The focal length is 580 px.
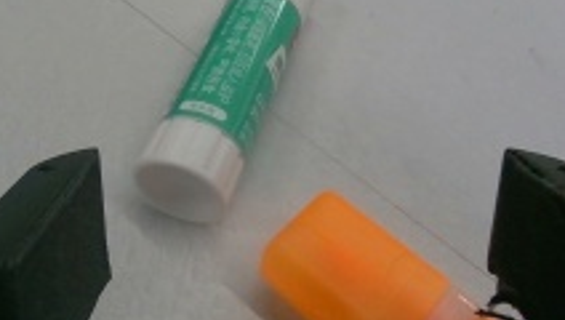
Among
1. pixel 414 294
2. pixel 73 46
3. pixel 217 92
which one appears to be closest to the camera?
pixel 414 294

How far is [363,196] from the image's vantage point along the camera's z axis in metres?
0.164

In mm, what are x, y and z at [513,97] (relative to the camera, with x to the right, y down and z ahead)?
(74, -20, 192)

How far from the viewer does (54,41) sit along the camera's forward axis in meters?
0.192

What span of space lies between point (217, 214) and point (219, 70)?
3.8 cm

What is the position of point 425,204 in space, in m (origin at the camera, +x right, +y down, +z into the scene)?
(0.039, 0.012, 0.164)

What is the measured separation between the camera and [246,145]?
14.9cm

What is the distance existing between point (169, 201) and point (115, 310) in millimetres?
29

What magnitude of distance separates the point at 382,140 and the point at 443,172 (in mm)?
20

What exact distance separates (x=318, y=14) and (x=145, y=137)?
0.266 ft

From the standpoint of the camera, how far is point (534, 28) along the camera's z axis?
0.705ft

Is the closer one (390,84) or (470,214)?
(470,214)

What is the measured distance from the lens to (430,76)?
0.641 ft

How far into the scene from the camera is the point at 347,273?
0.419ft

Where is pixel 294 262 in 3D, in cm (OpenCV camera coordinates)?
(0.2, 2.3, 13.0)

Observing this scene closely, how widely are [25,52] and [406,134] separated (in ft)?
0.416

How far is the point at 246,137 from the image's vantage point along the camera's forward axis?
0.490 ft

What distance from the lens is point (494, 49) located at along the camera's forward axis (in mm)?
206

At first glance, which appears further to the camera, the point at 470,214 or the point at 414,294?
the point at 470,214

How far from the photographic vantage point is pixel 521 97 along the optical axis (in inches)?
7.58

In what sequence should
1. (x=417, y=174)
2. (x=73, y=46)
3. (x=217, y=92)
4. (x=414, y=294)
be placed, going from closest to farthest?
(x=414, y=294) < (x=217, y=92) < (x=417, y=174) < (x=73, y=46)

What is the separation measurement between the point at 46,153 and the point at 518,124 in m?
0.144
